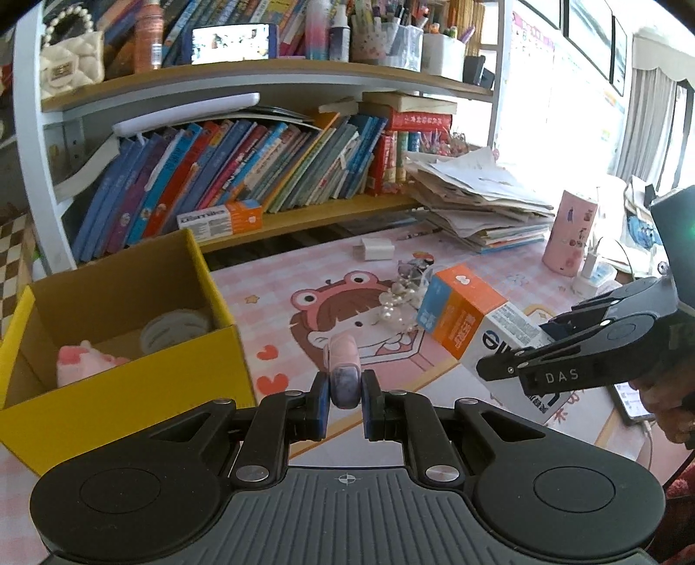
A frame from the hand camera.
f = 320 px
**i need the depth for point (156, 339)
(Unit: centimeters) Round it.**
31 cm

**distance from camera to point (450, 173)? (Unit: centimeters) Round it.**
62 cm

**Which one is more in the foreground, point (341, 366) or point (165, 399)?**
point (341, 366)

**How far back from the lens is point (620, 270)? (Unit: centimeters) Round it.**
56 cm

**When you look at this picture and think about how far things are from the camera, which would you say is nearer, point (482, 258) or point (399, 220)?**
point (482, 258)

